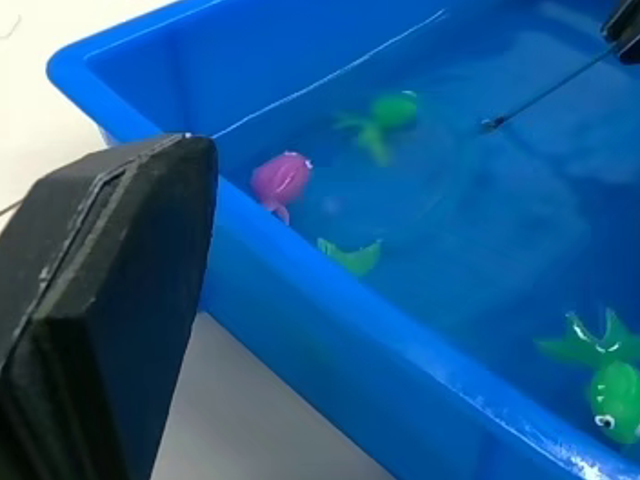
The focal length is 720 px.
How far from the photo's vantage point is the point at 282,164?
25.5 cm

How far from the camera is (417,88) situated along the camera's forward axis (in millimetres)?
304

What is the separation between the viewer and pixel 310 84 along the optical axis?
275mm

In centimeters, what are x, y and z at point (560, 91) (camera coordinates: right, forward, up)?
(10.6, 30.2, 6.6)

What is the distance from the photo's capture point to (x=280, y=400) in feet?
0.715

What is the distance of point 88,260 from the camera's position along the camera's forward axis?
6.5cm

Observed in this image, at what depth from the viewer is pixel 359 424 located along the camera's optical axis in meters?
0.194

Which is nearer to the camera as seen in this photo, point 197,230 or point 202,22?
point 197,230

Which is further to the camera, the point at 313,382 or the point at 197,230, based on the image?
the point at 313,382

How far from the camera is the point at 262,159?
0.886 ft

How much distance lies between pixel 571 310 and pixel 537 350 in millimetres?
19

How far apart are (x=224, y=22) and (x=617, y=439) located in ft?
0.581

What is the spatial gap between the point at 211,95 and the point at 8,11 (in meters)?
0.195

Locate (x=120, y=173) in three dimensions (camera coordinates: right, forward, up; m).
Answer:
(-0.020, 0.075, 0.007)

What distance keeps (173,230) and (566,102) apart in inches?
10.08

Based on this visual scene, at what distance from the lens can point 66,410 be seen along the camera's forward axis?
0.065 metres

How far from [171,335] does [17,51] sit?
31.9 cm

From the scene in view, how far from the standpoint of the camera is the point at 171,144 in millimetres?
85

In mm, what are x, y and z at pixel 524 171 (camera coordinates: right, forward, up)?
(79, 267, 27)

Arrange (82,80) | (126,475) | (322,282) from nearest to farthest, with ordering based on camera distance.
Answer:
(126,475)
(322,282)
(82,80)

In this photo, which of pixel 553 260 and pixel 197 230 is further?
pixel 553 260

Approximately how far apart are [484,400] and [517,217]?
0.129m

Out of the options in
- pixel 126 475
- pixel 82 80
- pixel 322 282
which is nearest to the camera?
pixel 126 475
